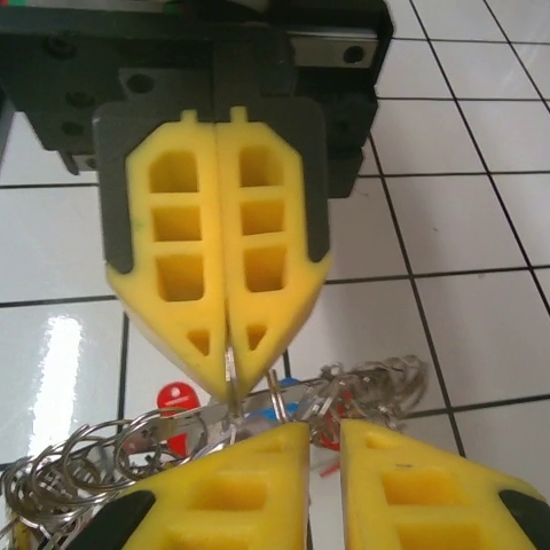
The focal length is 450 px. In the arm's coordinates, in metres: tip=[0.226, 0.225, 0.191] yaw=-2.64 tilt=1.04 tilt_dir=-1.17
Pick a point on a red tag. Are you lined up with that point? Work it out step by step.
Red tag: at (175, 394)
Going straight down, the gripper lands at: (270, 522)
Offset right in the image ≈ -0.060 m
Offset up in the image ≈ 0.067 m
Image right, in the arm's axes = (cos(yaw), sin(yaw)) = (cos(-2.64), sin(-2.64)) = (-0.877, -0.481)
Image up, in the arm's axes = (-sin(yaw), cos(yaw)) = (0.481, -0.877)
Move = offset right * image right + offset up * image up = -0.060 * (-0.877, -0.481) + 0.067 * (0.481, -0.877) = (0.085, -0.030) m
Target = tip + move = (0.226, 0.225) + (0.085, -0.030) = (0.311, 0.195) m
Distance to move = sqrt(0.085^2 + (-0.030)^2) = 0.090 m
Lined up (within 0.02 m)? 0.090 >= 0.02, so no
